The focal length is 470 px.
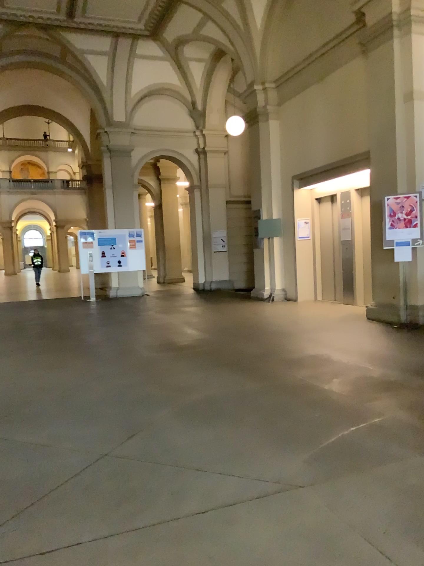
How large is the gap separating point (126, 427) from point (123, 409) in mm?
374

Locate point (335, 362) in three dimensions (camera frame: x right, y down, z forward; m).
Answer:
(1.20, 0.82, 4.50)

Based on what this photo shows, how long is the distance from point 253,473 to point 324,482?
1.15 feet

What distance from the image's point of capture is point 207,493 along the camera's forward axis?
2.20m

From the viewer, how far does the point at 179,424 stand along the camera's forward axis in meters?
3.11

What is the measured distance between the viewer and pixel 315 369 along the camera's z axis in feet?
14.1

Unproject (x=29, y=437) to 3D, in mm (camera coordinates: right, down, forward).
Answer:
(-1161, 1024, 2982)

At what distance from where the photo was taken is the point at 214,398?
365cm

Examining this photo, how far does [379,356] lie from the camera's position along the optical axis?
15.2 feet

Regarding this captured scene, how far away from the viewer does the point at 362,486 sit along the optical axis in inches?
86.4

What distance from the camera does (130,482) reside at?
2.34 meters

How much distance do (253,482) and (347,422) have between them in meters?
0.96

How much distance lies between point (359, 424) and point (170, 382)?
177 cm

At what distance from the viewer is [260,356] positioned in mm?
4941

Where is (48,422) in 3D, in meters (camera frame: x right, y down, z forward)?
(-1.13, 1.01, 3.25)

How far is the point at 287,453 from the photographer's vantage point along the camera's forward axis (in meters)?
2.59
